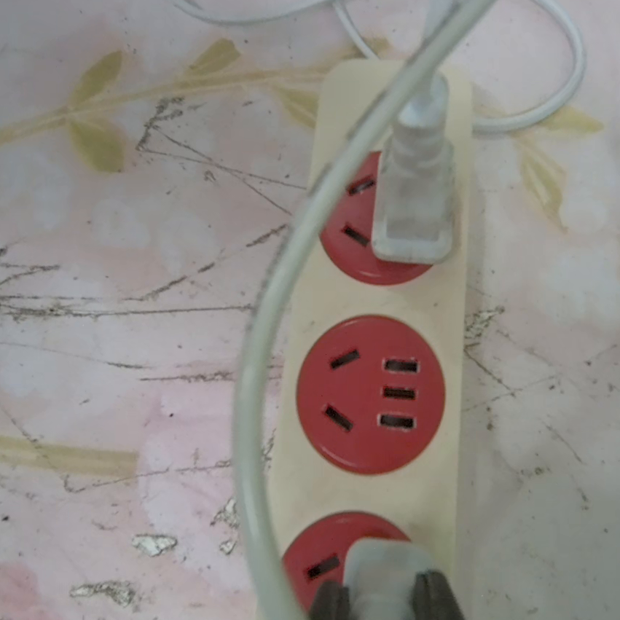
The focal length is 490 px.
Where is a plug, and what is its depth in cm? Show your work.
Pixel: (414, 217)
Endpoints: (379, 166), (453, 170)
Apparent size = sqrt((453 - 379)^2 + (170 - 166)^2) = 74 px
Actual size: about 1.6 cm
Distance = focal length * actual size / apparent size = 490 * 1.6 / 74 = 10.6 cm
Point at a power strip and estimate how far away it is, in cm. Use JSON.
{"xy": [312, 490], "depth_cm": 11.8}
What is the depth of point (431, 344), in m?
0.12
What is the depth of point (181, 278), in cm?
16.5
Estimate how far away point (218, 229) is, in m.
0.17
